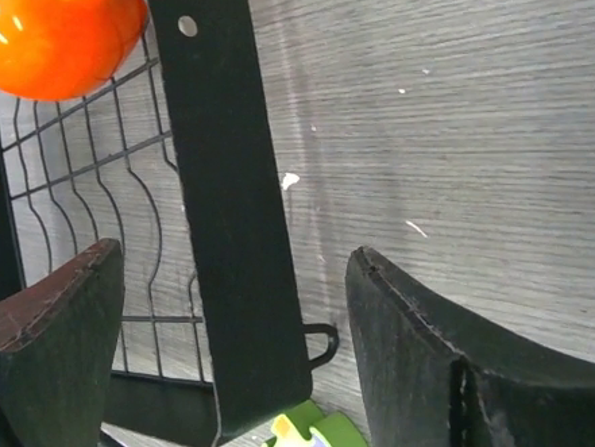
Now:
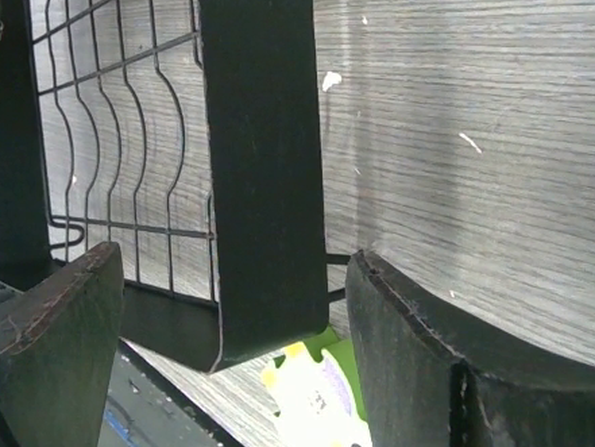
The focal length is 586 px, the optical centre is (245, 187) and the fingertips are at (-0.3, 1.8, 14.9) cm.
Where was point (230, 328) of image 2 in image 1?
[225, 402]
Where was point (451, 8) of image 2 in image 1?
[385, 116]
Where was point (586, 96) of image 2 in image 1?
[503, 185]
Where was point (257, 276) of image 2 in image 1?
[244, 352]
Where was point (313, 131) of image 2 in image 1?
[281, 222]
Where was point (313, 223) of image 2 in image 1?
[289, 299]
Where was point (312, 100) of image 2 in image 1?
[276, 194]
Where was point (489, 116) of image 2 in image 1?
[428, 206]
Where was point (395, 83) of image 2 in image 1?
[347, 180]
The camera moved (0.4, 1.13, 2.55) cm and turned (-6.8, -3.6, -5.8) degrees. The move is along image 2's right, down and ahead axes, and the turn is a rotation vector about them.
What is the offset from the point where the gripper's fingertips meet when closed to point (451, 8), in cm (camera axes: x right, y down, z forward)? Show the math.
In image 1: (385, 116)
Lens distortion: small
With the camera's turn undone = (385, 116) rotated by (6.8, 3.6, 5.8) degrees = (438, 59)
Shift in y = 59 - 8 = 51 px
Pixels from centre = 59 - 187 = -128 px
Depth = (focal length * move down - pixels from centre * move ahead) / shift = (586 * 1.13 - (-128) * 2.55) / 51 = (662.18 - (-326.4)) / 51 = 988.58 / 51 = 19.4 cm
Right of the camera = (x - centre x) * depth / focal length = (451 - 245) * 19.4 / 586 = 6.8 cm
Down from the camera = (y - centre y) * depth / focal length = (8 - 187) * 19.4 / 586 = -5.9 cm
Offset = (right, down, depth) - fingertips = (6.8, -5.9, 19.4) - (-0.3, 1.8, 14.9) = (7.1, -7.7, 4.5) cm
Between the fingers? no
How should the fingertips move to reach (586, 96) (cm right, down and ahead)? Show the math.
In image 1: (503, 185)
Lens distortion: small
With the camera's turn undone = (503, 185) rotated by (6.8, 3.6, 5.8) degrees = (552, 143)
Shift in y = 143 - 96 = 47 px
Pixels from centre = 143 - 187 = -44 px
Depth = (focal length * move down - pixels from centre * move ahead) / shift = (586 * 1.13 - (-44) * 2.55) / 47 = (662.18 - (-112.2)) / 47 = 774.38 / 47 = 16.5 cm
Right of the camera = (x - centre x) * depth / focal length = (586 - 245) * 16.5 / 586 = 9.6 cm
Down from the camera = (y - centre y) * depth / focal length = (96 - 187) * 16.5 / 586 = -2.6 cm
Offset = (right, down, depth) - fingertips = (9.6, -2.6, 16.5) - (-0.3, 1.8, 14.9) = (9.9, -4.4, 1.6) cm
Between the fingers? no
